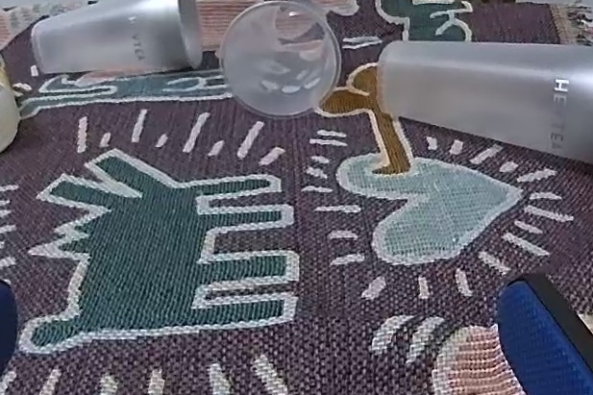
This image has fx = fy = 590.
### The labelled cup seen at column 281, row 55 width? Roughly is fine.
Approx. 87 mm

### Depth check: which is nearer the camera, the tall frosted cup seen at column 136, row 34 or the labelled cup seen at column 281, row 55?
The labelled cup

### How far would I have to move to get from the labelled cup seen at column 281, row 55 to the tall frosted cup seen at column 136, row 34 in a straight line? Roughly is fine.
Approx. 147 mm

